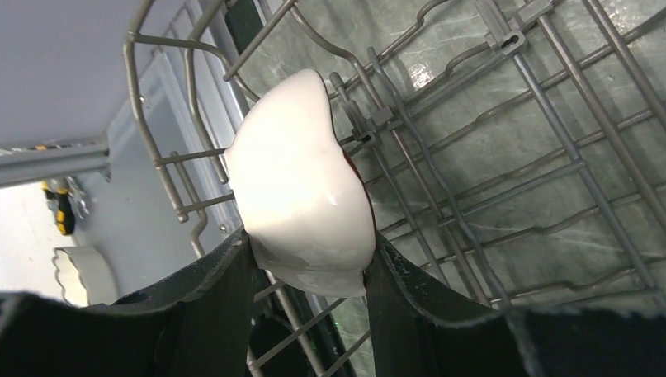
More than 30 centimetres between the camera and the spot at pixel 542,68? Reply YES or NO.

NO

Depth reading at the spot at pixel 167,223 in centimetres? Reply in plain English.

The image puts the spot at pixel 167,223 at a depth of 38.7 centimetres.

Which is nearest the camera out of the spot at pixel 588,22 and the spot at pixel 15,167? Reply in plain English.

Looking at the spot at pixel 588,22 and the spot at pixel 15,167, what sits nearer the lens is the spot at pixel 588,22.

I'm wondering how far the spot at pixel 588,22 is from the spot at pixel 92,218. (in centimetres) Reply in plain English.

The real-world distance between the spot at pixel 92,218 and the spot at pixel 588,22 is approximately 60.7 centimetres.

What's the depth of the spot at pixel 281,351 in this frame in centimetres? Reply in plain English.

The depth of the spot at pixel 281,351 is 26.6 centimetres.

